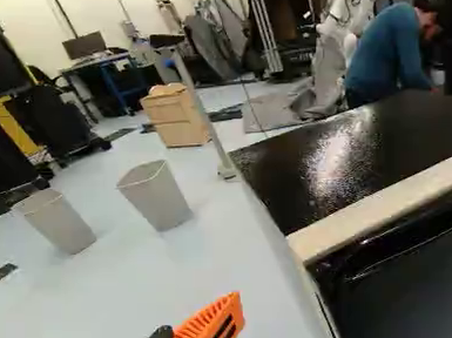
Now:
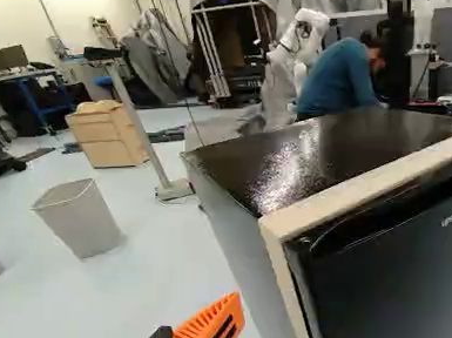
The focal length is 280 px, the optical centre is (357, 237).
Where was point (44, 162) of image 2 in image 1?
[125, 141]
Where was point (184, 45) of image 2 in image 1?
[241, 20]
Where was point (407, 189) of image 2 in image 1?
[439, 205]
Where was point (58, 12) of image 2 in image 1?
out of view
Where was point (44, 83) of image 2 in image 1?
[121, 67]
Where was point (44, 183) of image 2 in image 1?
[126, 162]
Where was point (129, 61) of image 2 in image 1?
[192, 41]
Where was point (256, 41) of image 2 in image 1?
[307, 11]
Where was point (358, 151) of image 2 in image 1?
[394, 153]
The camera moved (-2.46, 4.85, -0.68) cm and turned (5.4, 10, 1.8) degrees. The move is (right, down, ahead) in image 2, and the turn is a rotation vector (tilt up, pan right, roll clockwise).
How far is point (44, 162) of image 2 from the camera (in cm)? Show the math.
Match in image 1: (125, 141)
Lens distortion: too large to triangulate
Depth by eye ≈ 338.6 cm
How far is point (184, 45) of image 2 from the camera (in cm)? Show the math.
Match in image 1: (241, 20)
Lens distortion: small
Without the rotation = (241, 20) rotated by (-5.4, -10, -1.8) degrees = (182, 47)
Parallax in x = 182 − 184 = -2 px, too small to triangulate
Depth by eye ≈ 617.5 cm
